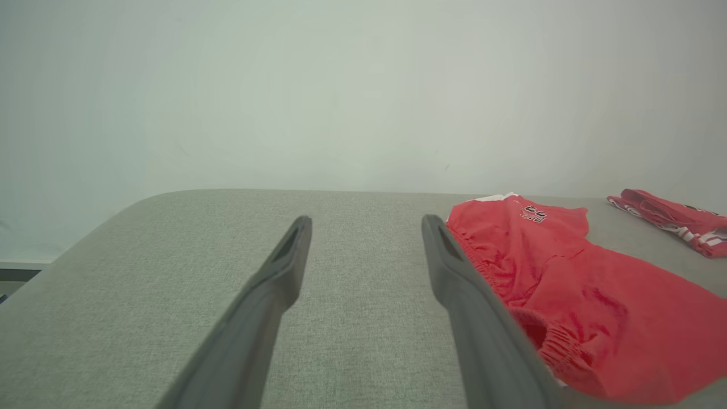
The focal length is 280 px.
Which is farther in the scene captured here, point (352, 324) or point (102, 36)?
point (102, 36)

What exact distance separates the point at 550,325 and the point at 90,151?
0.82 m

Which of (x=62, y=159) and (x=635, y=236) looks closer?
(x=635, y=236)

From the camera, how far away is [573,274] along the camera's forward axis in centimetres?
25.5

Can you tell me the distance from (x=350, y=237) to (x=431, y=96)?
1.308ft

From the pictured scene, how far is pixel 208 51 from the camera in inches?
19.72

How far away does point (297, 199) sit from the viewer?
430mm

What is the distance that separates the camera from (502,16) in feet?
1.72

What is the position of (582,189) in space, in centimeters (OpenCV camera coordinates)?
(58.3, -7.2, 72.1)

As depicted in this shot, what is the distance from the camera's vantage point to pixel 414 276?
0.939ft

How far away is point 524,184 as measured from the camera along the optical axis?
27.40 inches

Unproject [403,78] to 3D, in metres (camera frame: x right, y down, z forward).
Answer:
(0.080, -0.281, 0.556)

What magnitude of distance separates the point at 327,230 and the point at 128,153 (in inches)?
20.40

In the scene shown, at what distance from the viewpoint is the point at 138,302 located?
243 millimetres

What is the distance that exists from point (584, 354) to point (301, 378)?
192 mm

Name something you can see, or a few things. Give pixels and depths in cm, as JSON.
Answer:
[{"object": "waistband", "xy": [550, 336], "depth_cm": 17.3}]

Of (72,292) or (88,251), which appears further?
(88,251)

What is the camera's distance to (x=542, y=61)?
569 mm
